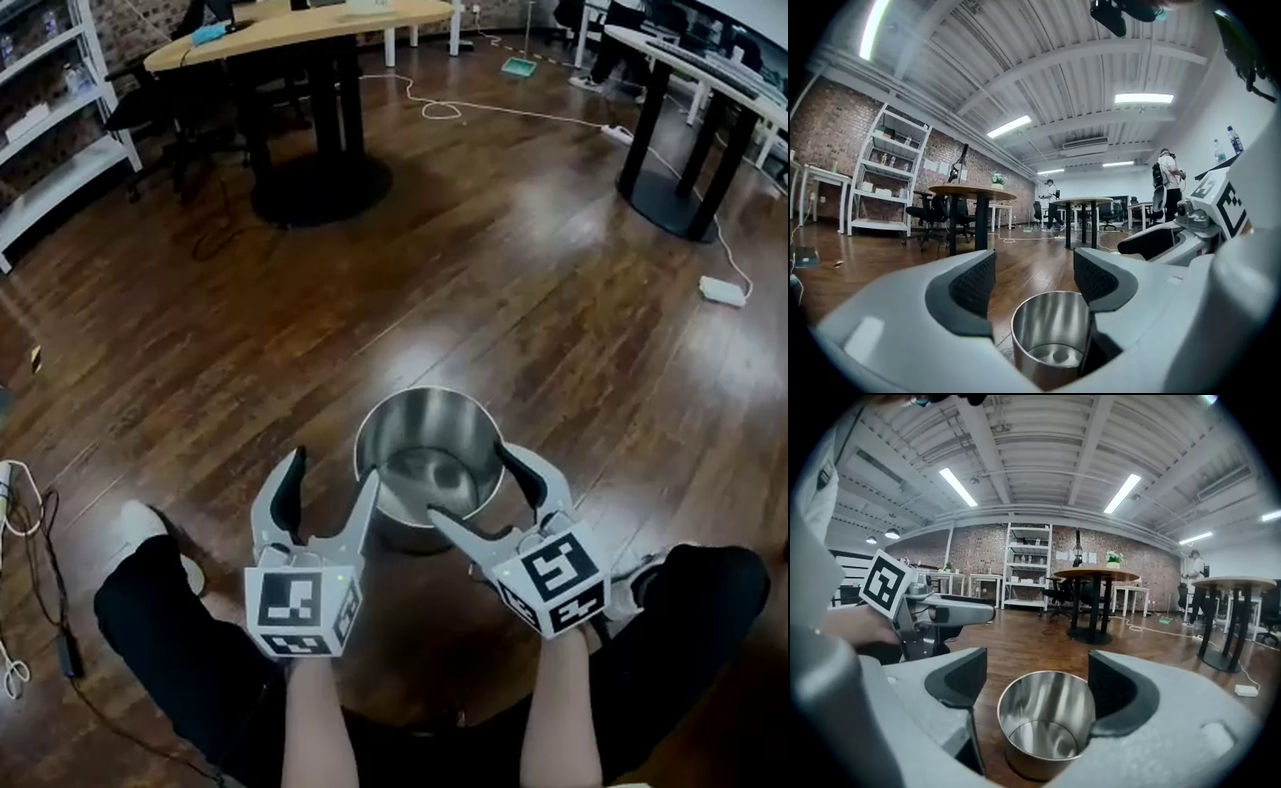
What distance is point column 1063, row 528 from the camera at? Reply in plain English.
Answer: Point column 1063, row 528 has a depth from the camera of 2.98 m.
Taking depth into account, what's the distance between point column 1006, row 541 and point column 1063, row 528? Reply in plain English.
Answer: Going straight from point column 1006, row 541 to point column 1063, row 528 covers 1.67 m.
what is distance of point column 1023, row 621 to the camera
Reply in plain English.
Answer: Point column 1023, row 621 appears at a camera distance of 1.75 m.
